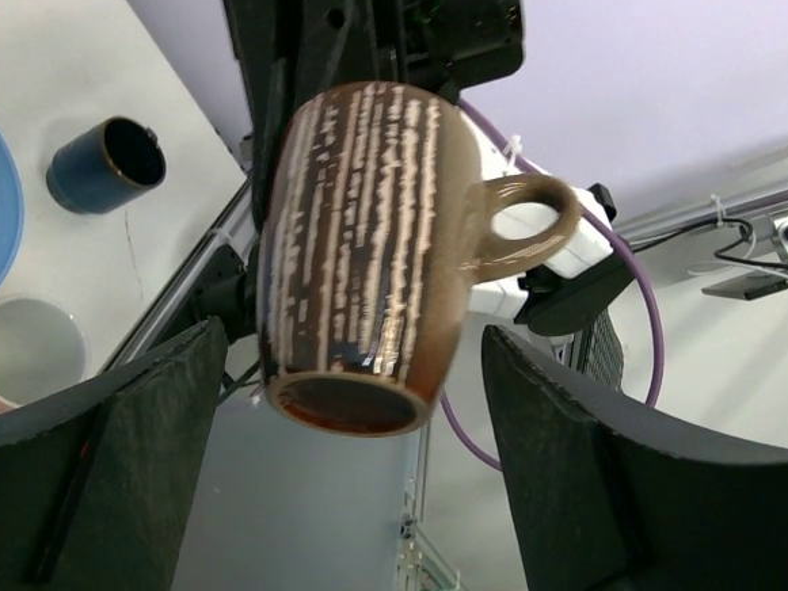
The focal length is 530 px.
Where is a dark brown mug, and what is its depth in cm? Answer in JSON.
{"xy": [379, 241], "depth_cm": 12.5}
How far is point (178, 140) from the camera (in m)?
0.620
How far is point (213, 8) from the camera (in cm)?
65.0
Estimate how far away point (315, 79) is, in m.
0.180
